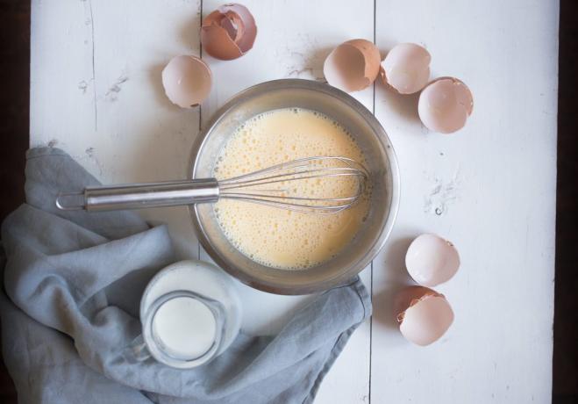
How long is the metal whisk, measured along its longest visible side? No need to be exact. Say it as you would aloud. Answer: Twenty-five centimetres
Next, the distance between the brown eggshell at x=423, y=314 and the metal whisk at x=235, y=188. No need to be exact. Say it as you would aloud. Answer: Twenty centimetres
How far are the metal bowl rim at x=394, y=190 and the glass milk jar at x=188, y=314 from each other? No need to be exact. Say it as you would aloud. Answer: Nineteen centimetres
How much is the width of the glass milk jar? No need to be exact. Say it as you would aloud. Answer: Eight centimetres
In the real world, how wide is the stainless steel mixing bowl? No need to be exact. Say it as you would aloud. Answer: Seventeen centimetres
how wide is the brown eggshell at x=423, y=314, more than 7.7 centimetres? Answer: No
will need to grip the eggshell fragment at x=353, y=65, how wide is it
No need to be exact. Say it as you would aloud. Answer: Four centimetres
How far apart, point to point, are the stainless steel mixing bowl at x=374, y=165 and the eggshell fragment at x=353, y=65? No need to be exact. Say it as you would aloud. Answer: Ten centimetres
